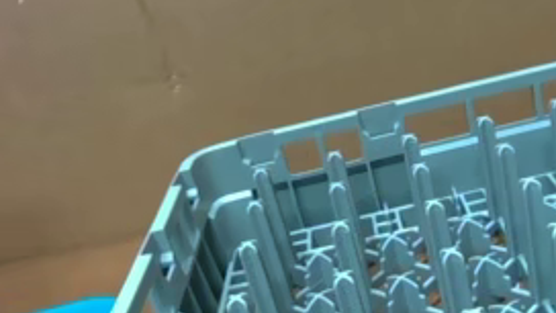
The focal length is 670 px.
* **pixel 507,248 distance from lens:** 43.6 centimeters
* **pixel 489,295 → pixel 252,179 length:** 20.8 centimeters
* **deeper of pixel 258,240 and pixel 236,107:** pixel 236,107
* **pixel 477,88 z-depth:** 47.9 centimeters
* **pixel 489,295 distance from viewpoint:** 40.2 centimeters
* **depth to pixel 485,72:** 56.8 centimeters
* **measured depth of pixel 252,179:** 52.6 centimeters
